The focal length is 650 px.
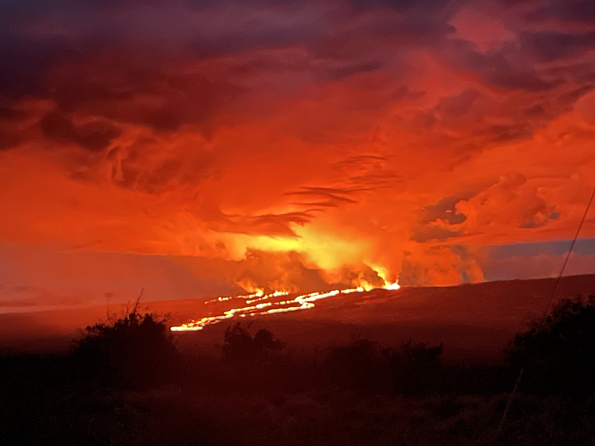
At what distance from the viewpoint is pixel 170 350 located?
134 ft

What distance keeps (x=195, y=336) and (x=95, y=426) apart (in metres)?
38.4

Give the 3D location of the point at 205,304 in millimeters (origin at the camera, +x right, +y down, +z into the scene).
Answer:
(-10318, 9141, 72156)

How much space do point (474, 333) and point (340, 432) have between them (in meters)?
49.0

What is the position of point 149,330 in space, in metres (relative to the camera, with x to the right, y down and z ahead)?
(-9.34, 6.85, 40.37)

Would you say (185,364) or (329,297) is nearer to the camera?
(185,364)

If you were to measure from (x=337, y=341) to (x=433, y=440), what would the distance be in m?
40.5

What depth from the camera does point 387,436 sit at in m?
20.1

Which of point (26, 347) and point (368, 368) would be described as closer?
point (368, 368)

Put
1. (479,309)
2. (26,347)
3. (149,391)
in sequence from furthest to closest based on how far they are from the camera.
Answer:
(479,309), (26,347), (149,391)

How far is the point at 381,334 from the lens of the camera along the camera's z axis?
63750 millimetres

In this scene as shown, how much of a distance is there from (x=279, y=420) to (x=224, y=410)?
3.17 m

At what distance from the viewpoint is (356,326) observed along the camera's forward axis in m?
67.9

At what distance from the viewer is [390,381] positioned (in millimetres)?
36363

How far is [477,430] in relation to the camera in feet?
64.8

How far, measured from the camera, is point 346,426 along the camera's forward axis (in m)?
21.8

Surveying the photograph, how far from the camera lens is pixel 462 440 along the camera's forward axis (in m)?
18.8

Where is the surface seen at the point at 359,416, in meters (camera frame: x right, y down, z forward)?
(2.23, 7.02, 23.59)

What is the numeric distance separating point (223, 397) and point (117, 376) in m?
8.93

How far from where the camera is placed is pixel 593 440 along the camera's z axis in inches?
660

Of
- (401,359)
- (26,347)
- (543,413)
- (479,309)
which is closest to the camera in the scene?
(543,413)

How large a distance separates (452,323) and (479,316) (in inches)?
133
